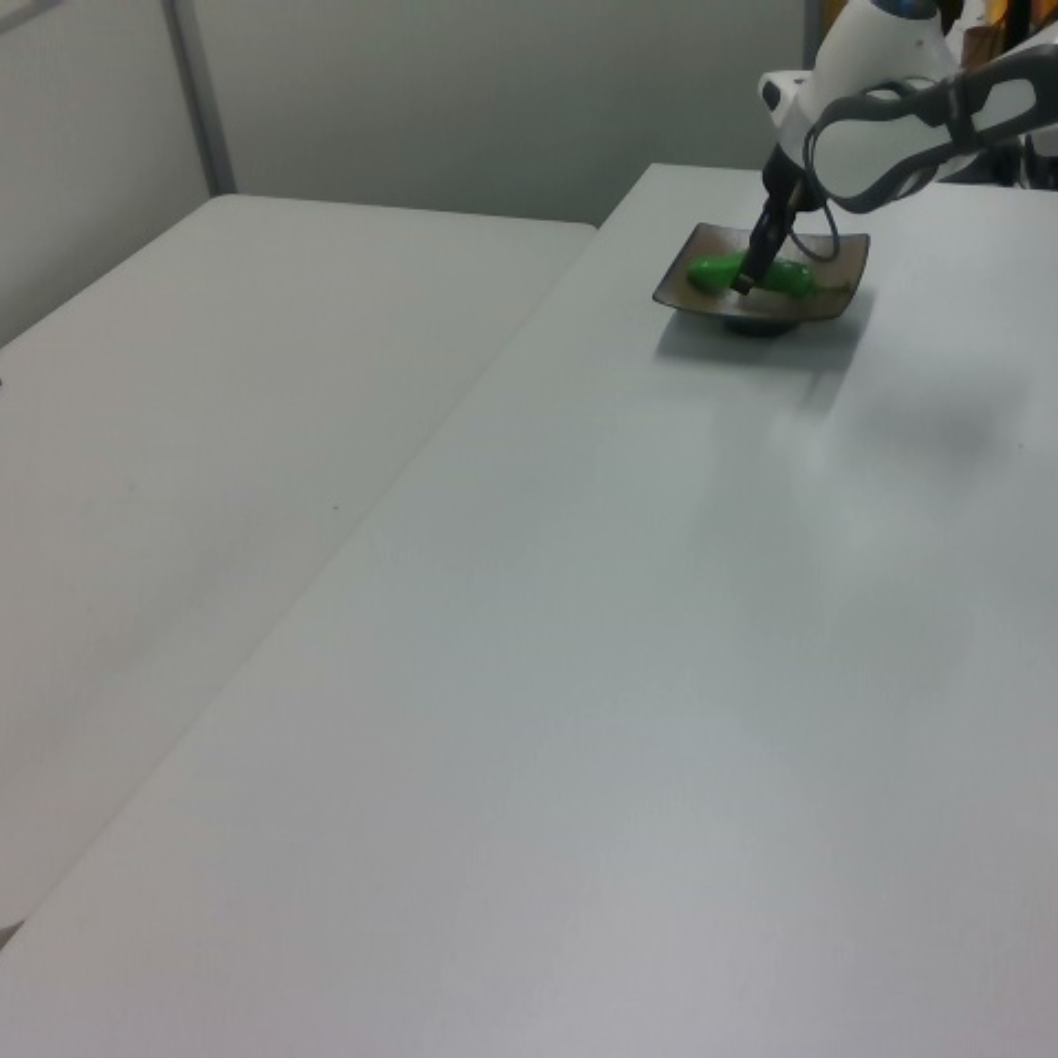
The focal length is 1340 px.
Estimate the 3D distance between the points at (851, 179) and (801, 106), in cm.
16.1
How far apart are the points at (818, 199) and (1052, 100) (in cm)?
34.1
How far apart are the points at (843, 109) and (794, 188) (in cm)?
18.3
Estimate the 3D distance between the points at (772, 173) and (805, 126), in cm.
7.6
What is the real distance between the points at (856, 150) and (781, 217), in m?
0.226
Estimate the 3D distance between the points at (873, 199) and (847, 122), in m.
0.071
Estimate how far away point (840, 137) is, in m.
1.175
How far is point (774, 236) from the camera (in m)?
1.377
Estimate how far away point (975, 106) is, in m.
1.091
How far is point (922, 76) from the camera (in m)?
1.217
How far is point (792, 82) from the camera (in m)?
1.349
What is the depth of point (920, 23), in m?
1.201
